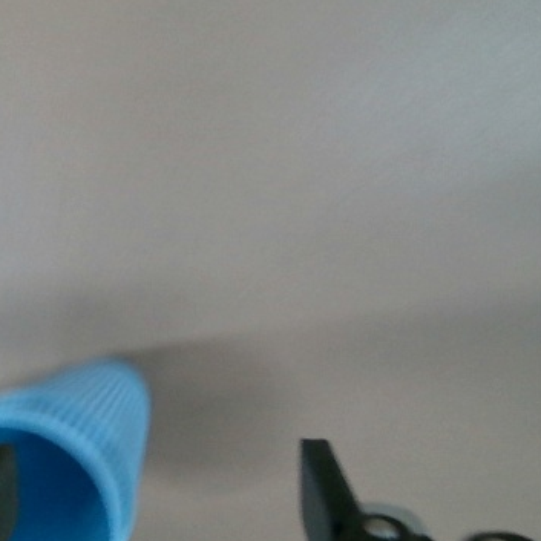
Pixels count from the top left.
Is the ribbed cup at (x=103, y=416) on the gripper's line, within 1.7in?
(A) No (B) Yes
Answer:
(B)
